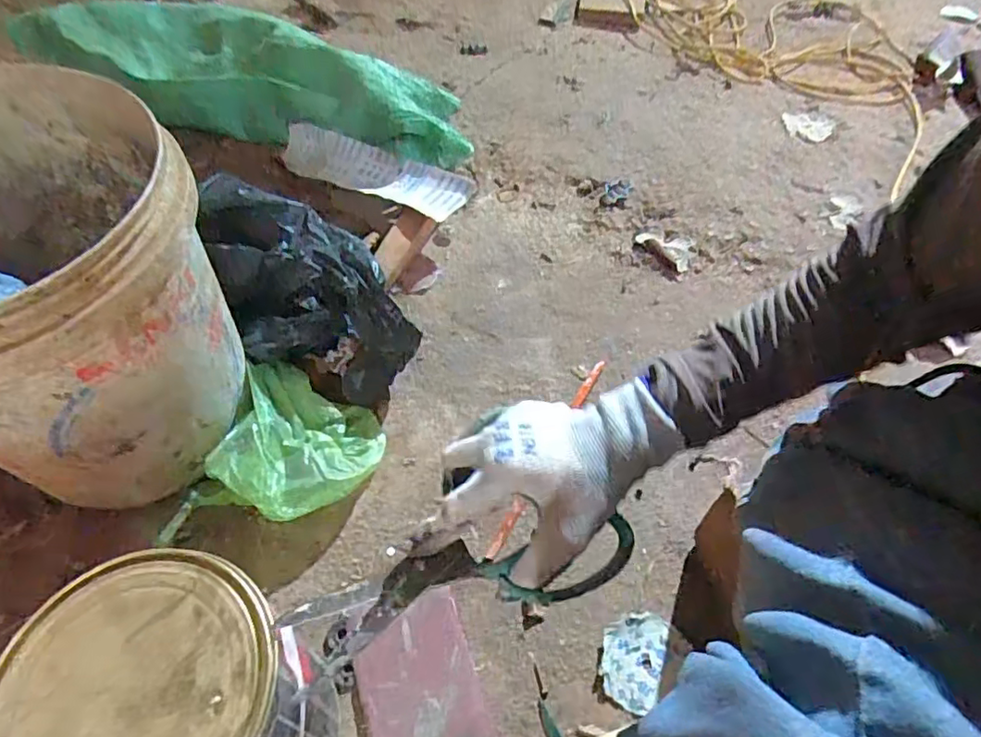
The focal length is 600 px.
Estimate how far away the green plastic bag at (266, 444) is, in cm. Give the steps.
Edges: (263, 363), (169, 545)
Actual size ≈ 22.4 cm
Size in the image = √((263 - 169)² + (545 - 363)²) = 205 px
Distance from the camera = focal length × actual size / size in the image = 600 × 22.4 / 205 = 65.6 cm
